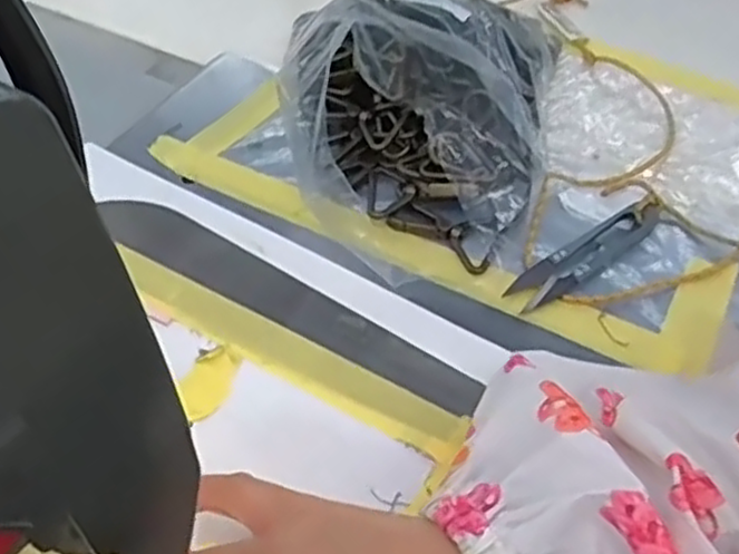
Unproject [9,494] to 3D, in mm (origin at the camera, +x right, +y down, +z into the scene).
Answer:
(-50, 30, 108)

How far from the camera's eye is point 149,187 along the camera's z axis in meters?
0.446

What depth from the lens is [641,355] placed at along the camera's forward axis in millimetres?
378

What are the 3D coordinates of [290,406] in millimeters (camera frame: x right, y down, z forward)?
(-36, 59, 356)

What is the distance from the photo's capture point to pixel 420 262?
413 millimetres

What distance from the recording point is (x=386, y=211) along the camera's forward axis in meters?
0.434

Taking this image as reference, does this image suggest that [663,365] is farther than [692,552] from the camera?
Yes

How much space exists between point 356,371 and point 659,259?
0.177 metres

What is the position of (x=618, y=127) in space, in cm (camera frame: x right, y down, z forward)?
(15.5, -9.3, 50.1)

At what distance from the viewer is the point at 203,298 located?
15.45 inches

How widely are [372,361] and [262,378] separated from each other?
5.2cm

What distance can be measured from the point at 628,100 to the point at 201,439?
35.1 centimetres

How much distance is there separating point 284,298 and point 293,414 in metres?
0.067

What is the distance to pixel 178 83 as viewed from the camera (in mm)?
538

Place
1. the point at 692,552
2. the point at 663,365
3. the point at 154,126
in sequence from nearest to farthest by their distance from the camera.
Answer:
the point at 692,552 < the point at 663,365 < the point at 154,126

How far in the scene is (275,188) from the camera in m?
0.447

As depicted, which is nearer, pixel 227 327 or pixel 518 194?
pixel 227 327

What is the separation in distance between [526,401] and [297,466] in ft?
0.379

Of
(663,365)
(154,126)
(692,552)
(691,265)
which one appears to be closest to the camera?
(692,552)

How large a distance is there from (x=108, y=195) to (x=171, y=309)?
0.091m

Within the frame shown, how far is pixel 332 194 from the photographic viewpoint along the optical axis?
1.387 feet

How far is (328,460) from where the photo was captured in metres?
0.341

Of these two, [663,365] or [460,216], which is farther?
[460,216]
